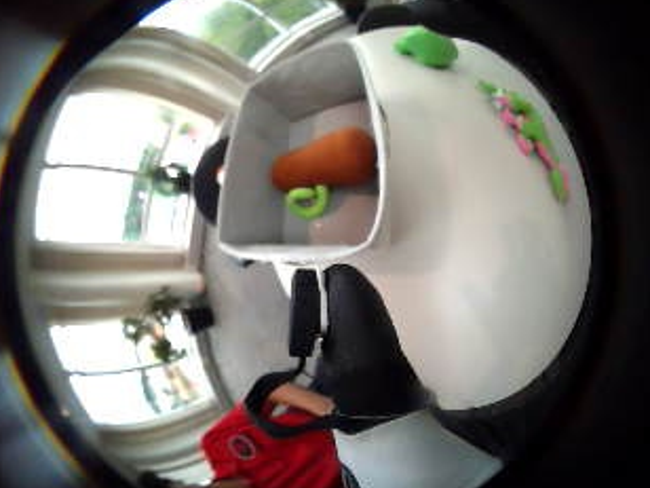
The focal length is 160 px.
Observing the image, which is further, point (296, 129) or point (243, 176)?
point (296, 129)

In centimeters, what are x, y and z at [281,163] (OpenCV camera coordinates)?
(-7.4, -14.7, 26.8)

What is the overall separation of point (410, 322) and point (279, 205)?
12.62 inches

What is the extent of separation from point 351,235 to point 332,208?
0.194ft

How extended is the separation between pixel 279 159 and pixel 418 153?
0.831 feet

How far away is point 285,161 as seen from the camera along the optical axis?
0.860 feet

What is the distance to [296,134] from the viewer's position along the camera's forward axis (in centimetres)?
32.1

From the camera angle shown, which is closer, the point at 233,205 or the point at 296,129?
the point at 233,205

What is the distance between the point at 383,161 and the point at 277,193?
236 mm

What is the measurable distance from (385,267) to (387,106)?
1.014 ft

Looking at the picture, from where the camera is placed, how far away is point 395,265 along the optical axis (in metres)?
0.26

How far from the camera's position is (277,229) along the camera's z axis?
31.7cm

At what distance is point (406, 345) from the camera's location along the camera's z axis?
24.5 centimetres

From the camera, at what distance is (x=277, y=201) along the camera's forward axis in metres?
0.31

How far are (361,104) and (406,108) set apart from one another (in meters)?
0.09

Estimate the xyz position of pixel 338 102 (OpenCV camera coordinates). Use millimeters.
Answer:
(46, -292, 271)

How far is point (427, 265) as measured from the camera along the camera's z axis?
23.9 centimetres

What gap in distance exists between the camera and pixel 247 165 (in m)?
0.24

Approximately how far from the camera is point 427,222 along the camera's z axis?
24.0cm

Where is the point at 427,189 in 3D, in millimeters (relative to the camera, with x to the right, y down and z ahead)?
(169, -83, 239)
